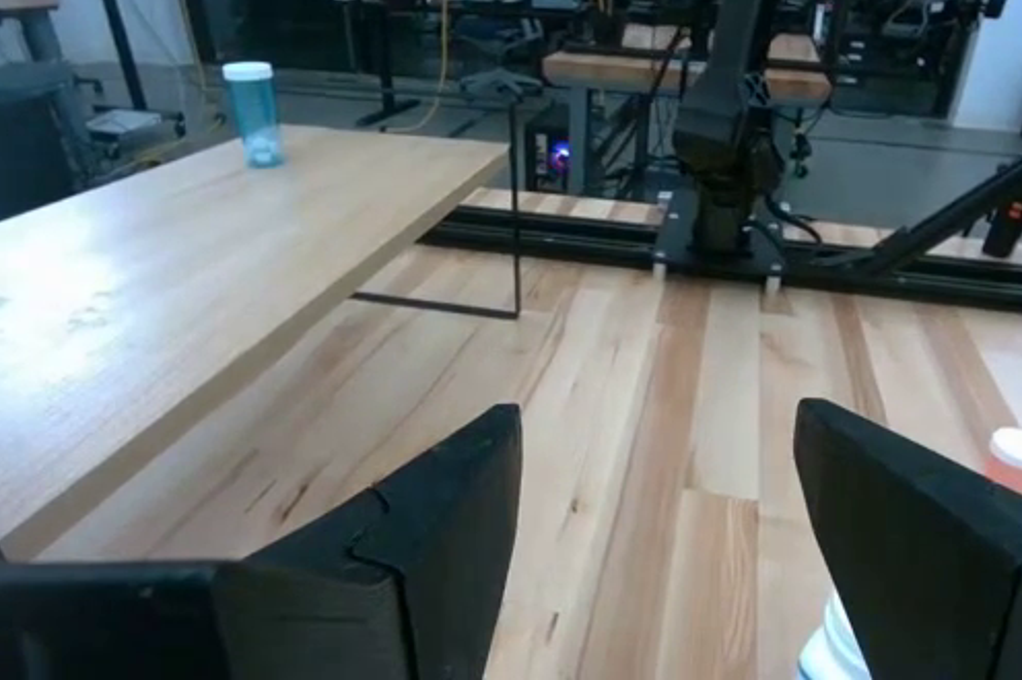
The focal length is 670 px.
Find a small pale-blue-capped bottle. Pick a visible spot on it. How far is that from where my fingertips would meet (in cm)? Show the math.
Where the fingertips would meet: pixel (657, 433), depth ~ 11.0 cm
Small pale-blue-capped bottle: pixel (248, 75), depth ~ 40.3 cm
Forward = object depth - fingertip depth = 40.3 - 11.0 = 29.3 cm
Right of the fingertips ~ -22.1 cm
Down from the fingertips ~ -16.6 cm
Distance = sqrt(forward**2 + right**2 + down**2) = sqrt(29.3**2 + (-22.1)**2 + (-16.6)**2) = 40.3 cm
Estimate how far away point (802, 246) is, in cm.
66.9
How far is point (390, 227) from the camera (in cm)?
34.3
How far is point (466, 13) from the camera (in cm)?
357.9
